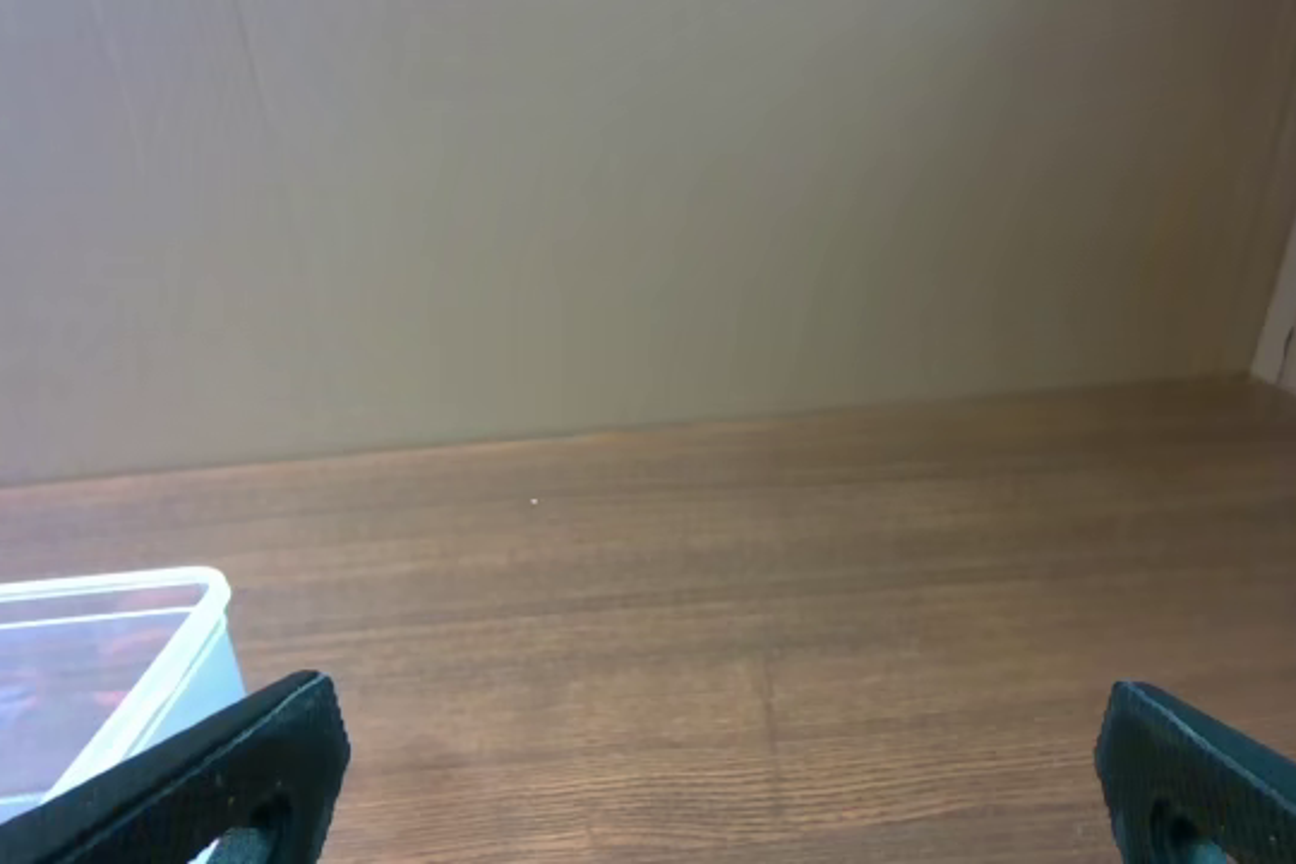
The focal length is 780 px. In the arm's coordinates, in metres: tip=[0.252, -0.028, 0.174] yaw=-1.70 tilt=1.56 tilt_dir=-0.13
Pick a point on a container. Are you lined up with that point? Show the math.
Container: at (104, 608)
Going straight down, the gripper lands: below the picture
Error right in the picture ≈ -0.240 m
Error up in the picture ≈ 0.165 m
Picture right, in the arm's axes = (cos(yaw), sin(yaw)) = (cos(-1.70), sin(-1.70)) = (-0.129, -0.992)
Picture up, in the arm's axes = (-sin(yaw), cos(yaw)) = (0.992, -0.129)
Move = error right * picture right + error up * picture up = -0.240 * (-0.129, -0.992) + 0.165 * (0.992, -0.129) = (0.195, 0.217) m
Goal = tip + move = (0.252, -0.028) + (0.195, 0.217) = (0.447, 0.189) m
Distance to move = sqrt(0.195^2 + 0.217^2) = 0.292 m
Lined up (within 0.02 m)? 0.292 >= 0.02, so no
